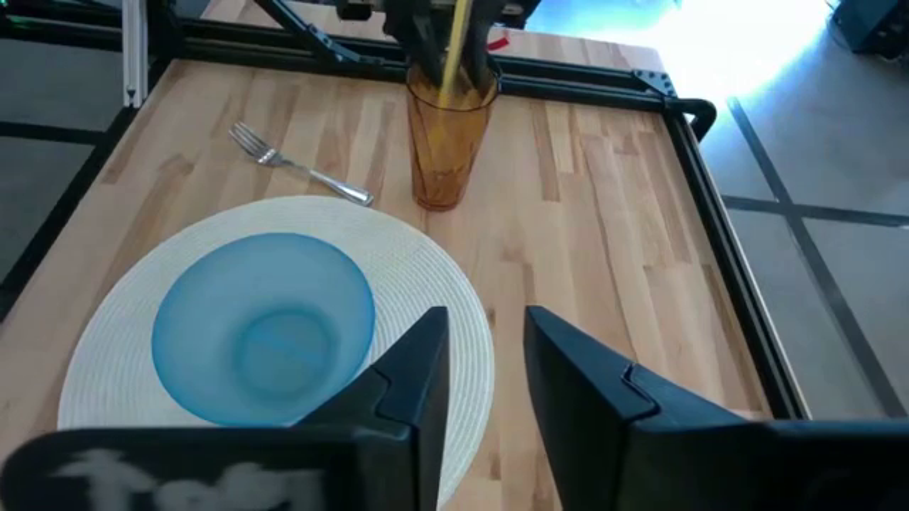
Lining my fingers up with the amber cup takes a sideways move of 1.7 centimetres to the left.
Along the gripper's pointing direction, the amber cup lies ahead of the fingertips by 34.4 centimetres.
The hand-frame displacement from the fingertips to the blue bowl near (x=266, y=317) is 18.9 centimetres to the left, 15.8 centimetres down and 29.6 centimetres forward.
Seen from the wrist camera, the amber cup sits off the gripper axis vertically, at 1.5 centimetres up.
